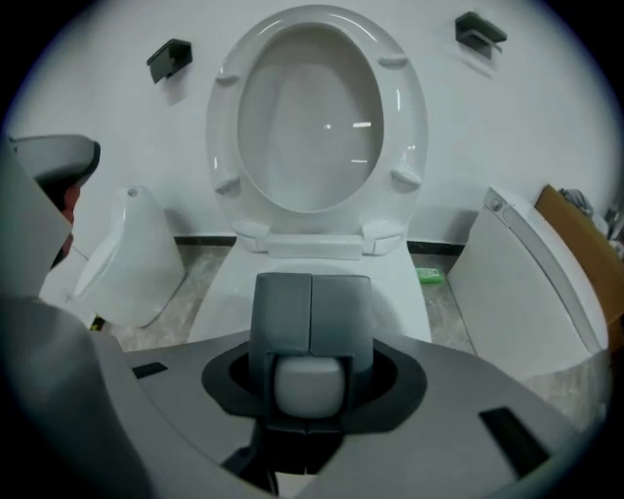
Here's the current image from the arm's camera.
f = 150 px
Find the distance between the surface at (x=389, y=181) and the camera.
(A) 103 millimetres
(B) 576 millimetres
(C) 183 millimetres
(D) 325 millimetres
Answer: C
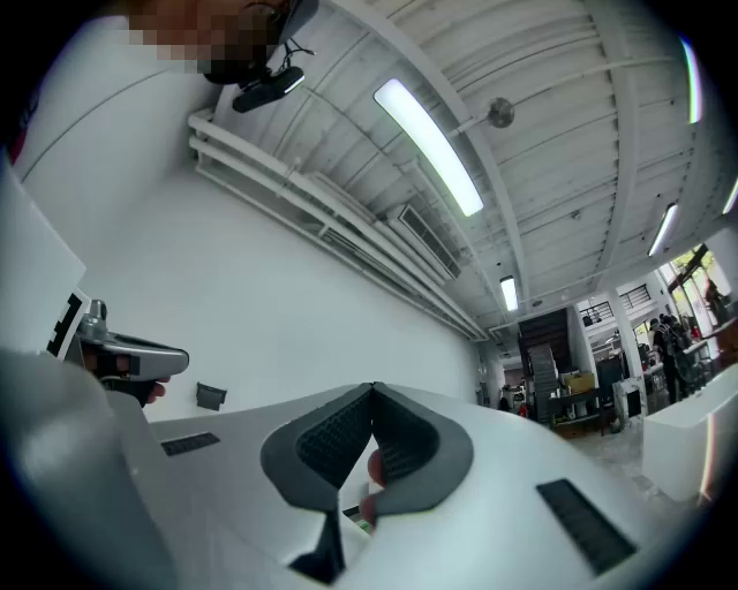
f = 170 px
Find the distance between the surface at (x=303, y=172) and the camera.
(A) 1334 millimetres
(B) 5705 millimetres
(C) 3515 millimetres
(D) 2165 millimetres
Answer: A
